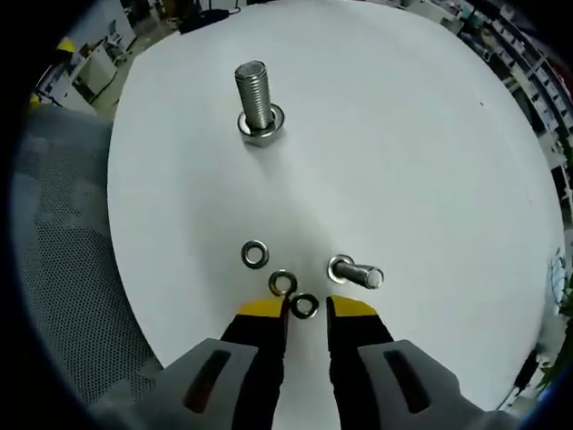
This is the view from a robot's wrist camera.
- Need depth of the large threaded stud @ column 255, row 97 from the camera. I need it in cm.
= 10.2
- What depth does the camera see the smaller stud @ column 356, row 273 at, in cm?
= 8.2
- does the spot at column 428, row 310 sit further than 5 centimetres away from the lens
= yes
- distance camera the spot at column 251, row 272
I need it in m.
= 0.126
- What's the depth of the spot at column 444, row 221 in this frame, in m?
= 0.130
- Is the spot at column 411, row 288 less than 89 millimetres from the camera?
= no
